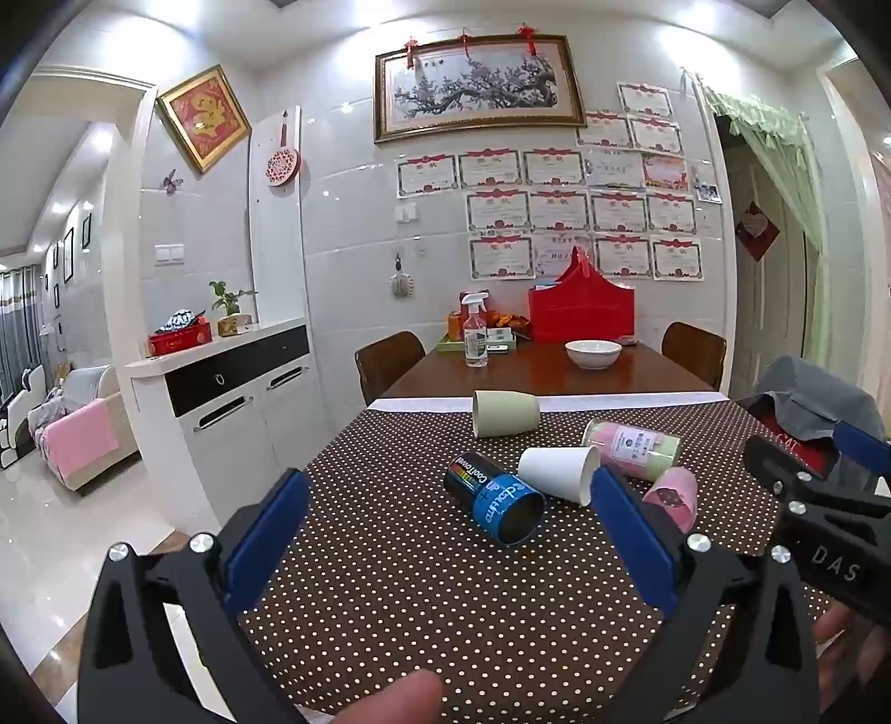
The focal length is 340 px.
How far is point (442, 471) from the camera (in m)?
0.481
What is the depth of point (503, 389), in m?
0.808
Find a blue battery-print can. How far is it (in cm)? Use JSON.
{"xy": [499, 501], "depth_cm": 31.7}
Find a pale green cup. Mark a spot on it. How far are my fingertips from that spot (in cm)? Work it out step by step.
Where the fingertips would meet: at (447, 461), depth ≈ 13.1 cm
Pale green cup: at (502, 413), depth ≈ 54.9 cm
Ahead = object depth - fingertip depth = 54.9 - 13.1 = 41.8 cm
Right of the fingertips ≈ 8.9 cm
Down from the fingertips ≈ 3.2 cm
Straight-line distance = √(ahead² + right² + down²) = √(41.8² + 8.9² + 3.2²) = 42.9 cm
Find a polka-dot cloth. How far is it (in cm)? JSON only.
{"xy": [388, 584], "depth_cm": 28.3}
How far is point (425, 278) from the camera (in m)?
1.499
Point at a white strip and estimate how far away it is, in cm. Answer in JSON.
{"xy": [567, 403], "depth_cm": 67.9}
